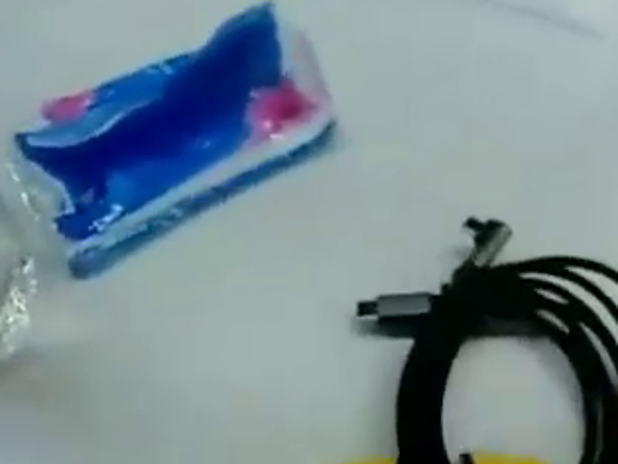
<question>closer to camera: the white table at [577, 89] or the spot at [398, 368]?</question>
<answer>Between the white table at [577, 89] and the spot at [398, 368], the lens is nearest to the spot at [398, 368].</answer>
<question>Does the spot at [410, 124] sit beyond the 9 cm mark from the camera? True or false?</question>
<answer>True</answer>
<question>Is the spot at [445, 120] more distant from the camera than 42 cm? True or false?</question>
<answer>False</answer>
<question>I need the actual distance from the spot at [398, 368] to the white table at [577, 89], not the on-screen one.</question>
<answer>From the spot at [398, 368] to the white table at [577, 89] it is 22.9 cm.</answer>
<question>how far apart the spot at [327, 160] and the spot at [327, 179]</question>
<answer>The distance of the spot at [327, 160] from the spot at [327, 179] is about 1.1 cm.</answer>
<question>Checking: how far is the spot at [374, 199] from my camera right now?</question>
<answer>The spot at [374, 199] lies at roughly 17.1 cm from the camera.</answer>
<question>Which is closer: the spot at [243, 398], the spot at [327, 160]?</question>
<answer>Measured from the camera, the closer of the spot at [243, 398] and the spot at [327, 160] is the spot at [243, 398].</answer>
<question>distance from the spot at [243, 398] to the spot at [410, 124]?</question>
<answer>Going straight from the spot at [243, 398] to the spot at [410, 124] covers 14.4 cm.</answer>
